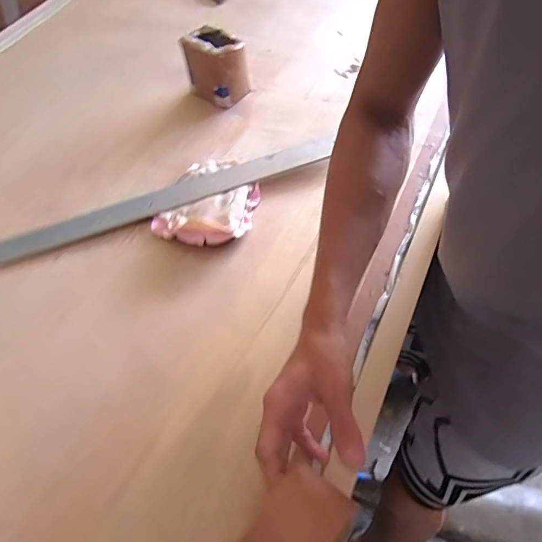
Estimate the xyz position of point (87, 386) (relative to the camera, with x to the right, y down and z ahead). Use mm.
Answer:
(-192, 121, 436)

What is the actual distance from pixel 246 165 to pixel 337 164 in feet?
0.661

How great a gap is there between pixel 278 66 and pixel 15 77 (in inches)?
19.11

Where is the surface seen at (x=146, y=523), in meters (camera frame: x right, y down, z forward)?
(-0.110, 0.223, 0.366)

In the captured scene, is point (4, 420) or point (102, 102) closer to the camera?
point (4, 420)

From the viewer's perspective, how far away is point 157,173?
0.602 m

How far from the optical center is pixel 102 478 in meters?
0.387

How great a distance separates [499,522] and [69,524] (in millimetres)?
1044

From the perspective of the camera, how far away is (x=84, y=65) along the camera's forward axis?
2.599ft

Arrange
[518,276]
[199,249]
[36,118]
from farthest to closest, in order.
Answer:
[36,118], [199,249], [518,276]

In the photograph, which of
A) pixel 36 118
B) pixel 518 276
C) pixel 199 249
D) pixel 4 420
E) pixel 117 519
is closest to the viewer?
pixel 518 276

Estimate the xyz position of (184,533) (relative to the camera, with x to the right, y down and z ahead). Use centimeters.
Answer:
(-7.5, 22.8, 36.0)

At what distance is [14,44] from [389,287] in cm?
87.6

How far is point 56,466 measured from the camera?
15.55 inches

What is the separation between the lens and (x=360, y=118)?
0.399 meters

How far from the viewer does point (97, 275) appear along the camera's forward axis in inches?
20.29

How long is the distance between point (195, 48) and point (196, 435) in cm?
55.5

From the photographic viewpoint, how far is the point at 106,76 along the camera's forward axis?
776 mm

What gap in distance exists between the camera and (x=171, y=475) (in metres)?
0.386

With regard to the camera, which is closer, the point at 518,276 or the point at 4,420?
the point at 518,276

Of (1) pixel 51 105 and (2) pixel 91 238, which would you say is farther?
(1) pixel 51 105

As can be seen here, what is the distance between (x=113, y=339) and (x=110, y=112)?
0.432 metres

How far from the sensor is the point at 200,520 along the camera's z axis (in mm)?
364
